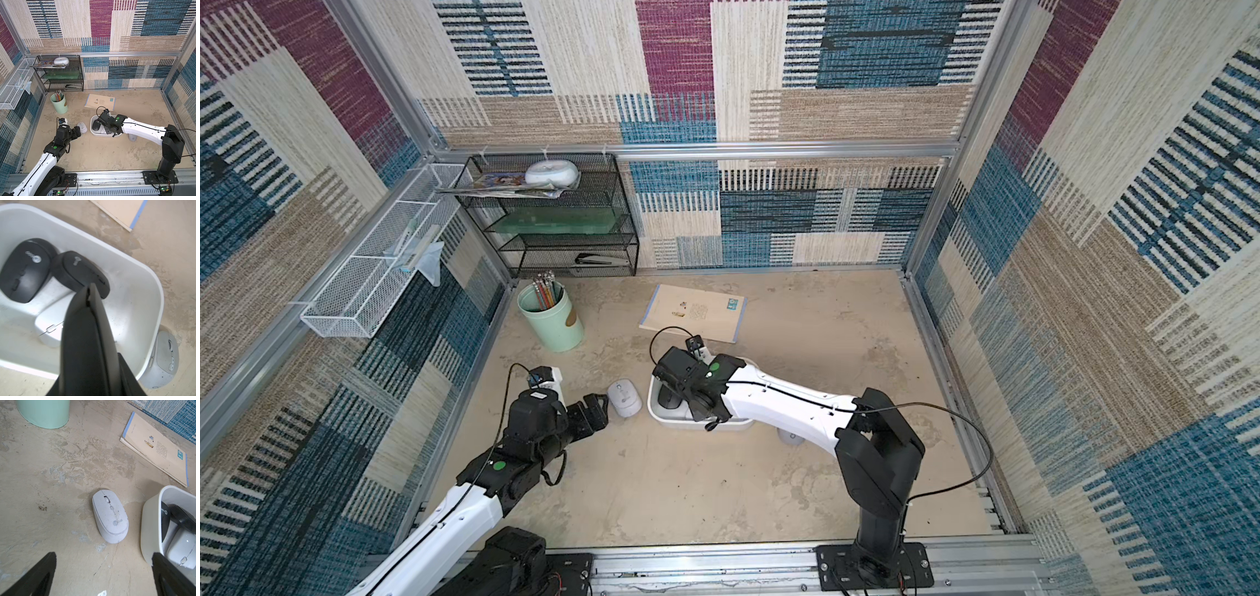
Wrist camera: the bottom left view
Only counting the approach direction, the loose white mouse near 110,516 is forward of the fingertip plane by 9.8 centimetres.
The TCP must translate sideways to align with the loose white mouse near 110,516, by 0.7 centimetres to the right.
